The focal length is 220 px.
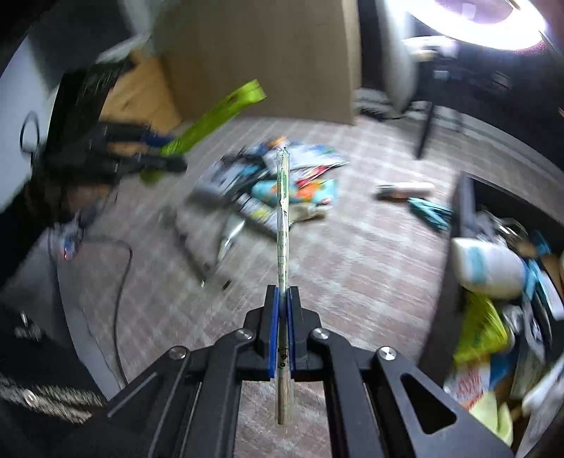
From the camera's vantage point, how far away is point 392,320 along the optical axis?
166mm

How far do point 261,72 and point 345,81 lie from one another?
0.602 feet

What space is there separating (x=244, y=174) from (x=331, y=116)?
217mm

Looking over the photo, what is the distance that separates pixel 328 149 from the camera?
0.315 m

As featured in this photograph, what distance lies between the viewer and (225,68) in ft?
1.273

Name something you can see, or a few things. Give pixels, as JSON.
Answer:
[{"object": "thin wrapped stick", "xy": [283, 226]}]

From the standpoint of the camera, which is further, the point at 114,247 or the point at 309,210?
the point at 114,247

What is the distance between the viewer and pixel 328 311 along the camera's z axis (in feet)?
0.612

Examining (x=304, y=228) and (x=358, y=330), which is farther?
(x=304, y=228)

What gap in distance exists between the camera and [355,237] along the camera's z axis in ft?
0.735

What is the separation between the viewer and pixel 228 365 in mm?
60

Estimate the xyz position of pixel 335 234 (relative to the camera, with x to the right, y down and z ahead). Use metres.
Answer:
(0.057, 0.000, 0.232)

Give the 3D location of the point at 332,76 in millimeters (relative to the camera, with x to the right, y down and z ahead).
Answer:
(88, -283, 305)

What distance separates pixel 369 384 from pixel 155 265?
0.297 m

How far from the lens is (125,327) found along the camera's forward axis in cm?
21.8

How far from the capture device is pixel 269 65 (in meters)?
0.342

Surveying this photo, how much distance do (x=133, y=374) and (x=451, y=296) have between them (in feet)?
1.212

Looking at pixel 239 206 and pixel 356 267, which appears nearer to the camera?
pixel 356 267
